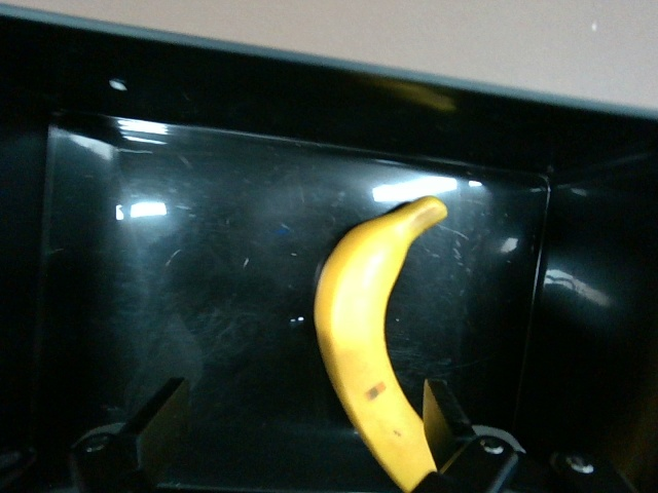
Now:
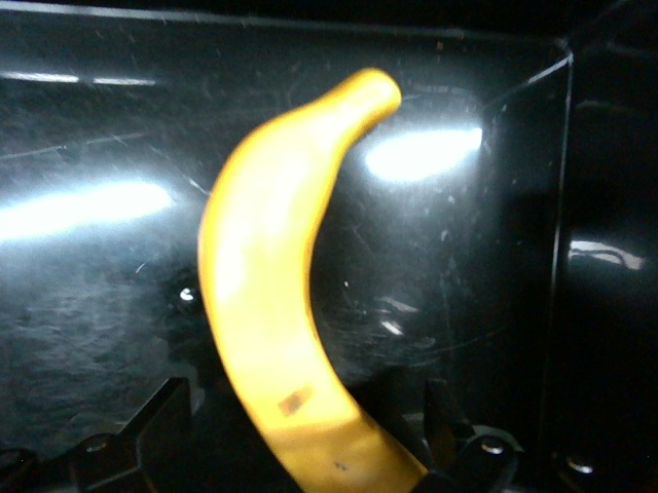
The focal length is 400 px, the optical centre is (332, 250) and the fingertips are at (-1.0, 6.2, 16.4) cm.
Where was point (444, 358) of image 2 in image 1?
[455, 373]
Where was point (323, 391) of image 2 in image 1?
[390, 387]
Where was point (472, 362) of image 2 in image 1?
[473, 376]
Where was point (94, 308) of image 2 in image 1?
[232, 325]
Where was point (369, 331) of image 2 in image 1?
[409, 351]
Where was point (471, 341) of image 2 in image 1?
[473, 362]
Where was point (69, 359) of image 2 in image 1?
[213, 357]
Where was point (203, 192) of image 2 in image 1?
[311, 255]
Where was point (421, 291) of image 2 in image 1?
[444, 327]
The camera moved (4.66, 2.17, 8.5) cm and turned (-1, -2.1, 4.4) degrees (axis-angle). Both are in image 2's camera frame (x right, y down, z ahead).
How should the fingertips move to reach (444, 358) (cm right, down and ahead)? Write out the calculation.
Same point in image 1: (455, 373)
Lens distortion: small
Corrected for the turn = (455, 373) rotated by (1, 2.1, -4.4) degrees = (479, 356)
Shift in x = 479 − 444 = 35 px
Pixels from centre = 479 − 332 = 147 px
Depth = (focal length × move right − pixels from centre × move ahead) / shift = (400 × 4.66 − 147 × 8.5) / 35 = (1864 − 1249.5) / 35 = 614.5 / 35 = 17.6 cm
Right of the camera = (x − centre x) × depth / focal length = (444 − 332) × 17.6 / 400 = 4.9 cm
Down from the camera = (y − centre y) × depth / focal length = (358 − 250) × 17.6 / 400 = 4.8 cm
From the fingertips = (right, down, depth) − fingertips = (4.9, 4.8, 17.6) − (-1.0, 6.2, 16.4) = (5.9, -1.4, 1.2) cm
Between the fingers? no
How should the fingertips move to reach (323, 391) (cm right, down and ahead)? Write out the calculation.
Same point in image 1: (390, 387)
Lens distortion: small
Corrected for the turn = (390, 387) rotated by (1, 2.1, -4.4) degrees = (415, 375)
Shift in x = 415 − 323 = 92 px
Pixels from centre = 415 − 332 = 83 px
Depth = (focal length × move right − pixels from centre × move ahead) / shift = (400 × 4.66 − 83 × 8.5) / 92 = (1864 − 705.5) / 92 = 1158.5 / 92 = 12.6 cm
Right of the camera = (x − centre x) × depth / focal length = (323 − 332) × 12.6 / 400 = -0.3 cm
Down from the camera = (y − centre y) × depth / focal length = (391 − 250) × 12.6 / 400 = 4.4 cm
From the fingertips = (right, down, depth) − fingertips = (-0.3, 4.4, 12.6) − (-1.0, 6.2, 16.4) = (0.7, -1.8, -3.8) cm
Between the fingers? no
